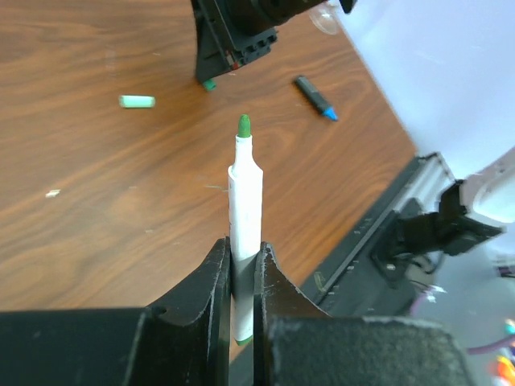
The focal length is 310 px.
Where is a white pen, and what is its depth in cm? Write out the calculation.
Position in the image: (245, 193)
Edges: (229, 229), (261, 229)
Span in pixels = 261 - 229 = 32 px
True span ~ 1.2 cm
Distance = focal length * true span / span in pixels = 310 * 1.2 / 32 = 11.6 cm
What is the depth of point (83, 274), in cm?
26.5
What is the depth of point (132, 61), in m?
0.356
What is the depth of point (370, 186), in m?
0.543
